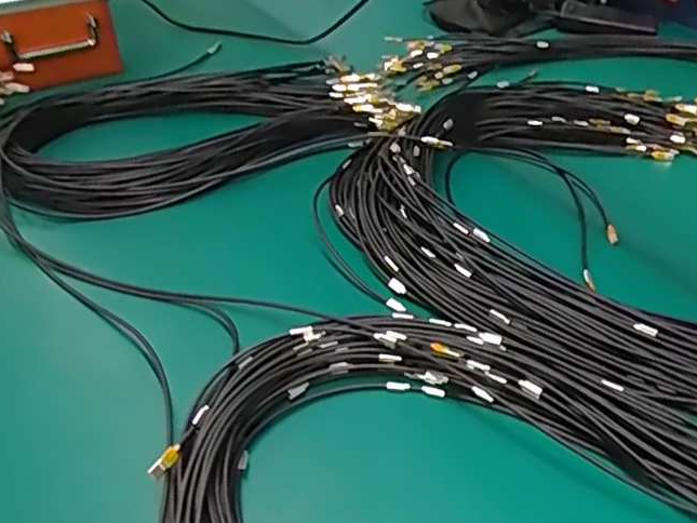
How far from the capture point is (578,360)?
19.65 inches

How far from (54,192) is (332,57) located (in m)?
0.42

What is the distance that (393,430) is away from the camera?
0.46 metres

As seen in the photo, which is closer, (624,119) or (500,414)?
(500,414)

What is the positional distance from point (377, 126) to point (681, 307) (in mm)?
401

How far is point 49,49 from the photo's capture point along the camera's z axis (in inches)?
33.42

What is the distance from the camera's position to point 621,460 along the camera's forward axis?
43.5cm

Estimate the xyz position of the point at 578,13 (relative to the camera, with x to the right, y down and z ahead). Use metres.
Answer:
(0.402, -0.433, 1.118)

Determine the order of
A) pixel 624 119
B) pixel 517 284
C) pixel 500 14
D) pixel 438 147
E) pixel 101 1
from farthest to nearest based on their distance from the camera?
pixel 500 14 → pixel 101 1 → pixel 624 119 → pixel 438 147 → pixel 517 284

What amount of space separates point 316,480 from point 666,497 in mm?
229

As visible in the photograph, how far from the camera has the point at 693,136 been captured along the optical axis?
0.78 m

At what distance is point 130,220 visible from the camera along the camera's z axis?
2.262 ft

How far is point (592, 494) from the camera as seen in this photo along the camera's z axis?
0.42 meters

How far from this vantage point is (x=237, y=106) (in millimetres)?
831

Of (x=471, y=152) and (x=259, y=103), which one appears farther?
(x=259, y=103)

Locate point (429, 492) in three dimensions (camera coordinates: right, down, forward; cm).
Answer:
(5.4, 15.4, 43.3)

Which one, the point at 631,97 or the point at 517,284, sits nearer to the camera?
the point at 517,284

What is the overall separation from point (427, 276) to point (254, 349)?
0.17m

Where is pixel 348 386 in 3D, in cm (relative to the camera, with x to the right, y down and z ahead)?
(0.0, 9.3, 49.0)

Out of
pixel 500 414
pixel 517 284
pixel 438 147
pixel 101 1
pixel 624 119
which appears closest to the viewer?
pixel 500 414

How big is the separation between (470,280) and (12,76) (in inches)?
23.81

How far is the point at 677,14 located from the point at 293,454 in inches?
42.00

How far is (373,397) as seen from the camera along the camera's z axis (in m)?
0.48
